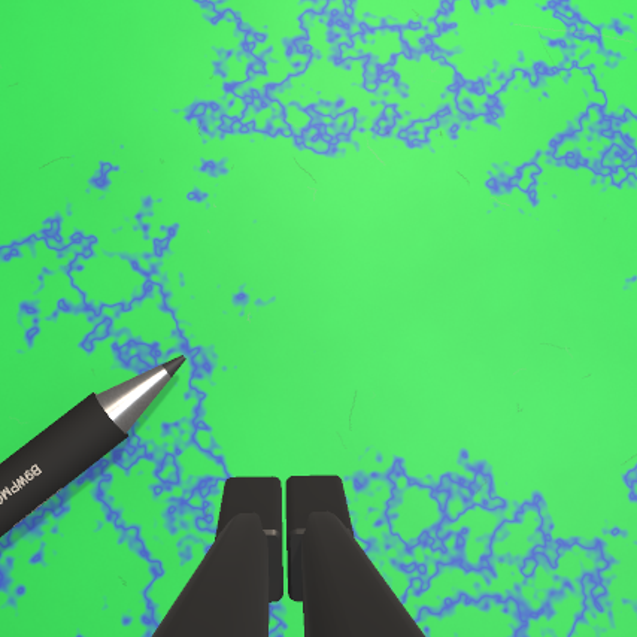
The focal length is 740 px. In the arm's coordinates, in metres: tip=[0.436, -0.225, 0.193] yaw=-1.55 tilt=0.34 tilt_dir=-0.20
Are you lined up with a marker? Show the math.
Marker: pixel (11, 491)
Going straight down, the gripper lands at: (257, 473)
Error right in the picture ≈ -0.068 m
Error up in the picture ≈ -0.003 m
Picture right, in the arm's axes = (cos(yaw), sin(yaw)) = (cos(-1.55), sin(-1.55)) = (0.021, -1.000)
Picture up, in the arm's axes = (-sin(yaw), cos(yaw)) = (1.000, 0.021)
Move = error right × picture right + error up × picture up = -0.068 × (0.021, -1.000) + (-0.003) × (1.000, 0.021) = (-0.004, 0.068) m
New position = tip + move = (0.436, -0.225) + (-0.004, 0.068) = (0.432, -0.157) m
Distance to move = √((-0.004)² + 0.068²) = 0.068 m
Lined up (within 0.02 m)? 0.068 ≥ 0.02, so no
